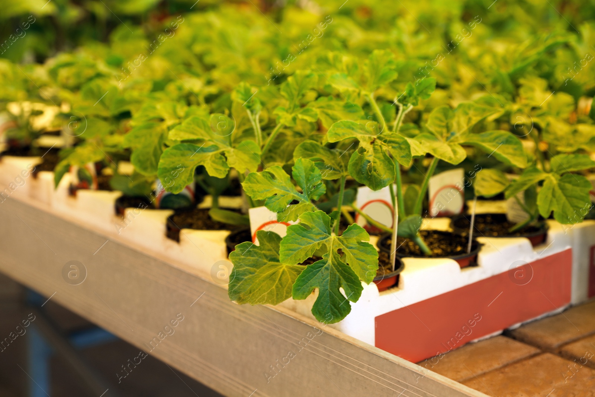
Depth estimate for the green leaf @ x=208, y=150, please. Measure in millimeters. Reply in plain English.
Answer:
Measured from the camera, the green leaf @ x=208, y=150 is 736 mm away.
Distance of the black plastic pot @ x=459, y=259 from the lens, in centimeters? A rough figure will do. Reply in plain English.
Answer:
The estimated depth of the black plastic pot @ x=459, y=259 from the camera is 76 cm.
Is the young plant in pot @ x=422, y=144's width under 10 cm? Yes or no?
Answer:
No.
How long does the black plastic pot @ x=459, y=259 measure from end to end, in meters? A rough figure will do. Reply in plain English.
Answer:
Measured end to end, the black plastic pot @ x=459, y=259 is approximately 0.10 m.
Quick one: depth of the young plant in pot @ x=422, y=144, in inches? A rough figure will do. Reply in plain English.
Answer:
The young plant in pot @ x=422, y=144 sits 28 in from the camera.
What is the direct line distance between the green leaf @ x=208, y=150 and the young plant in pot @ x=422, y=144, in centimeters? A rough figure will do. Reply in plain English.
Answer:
The Euclidean distance from the green leaf @ x=208, y=150 to the young plant in pot @ x=422, y=144 measures 19 cm.
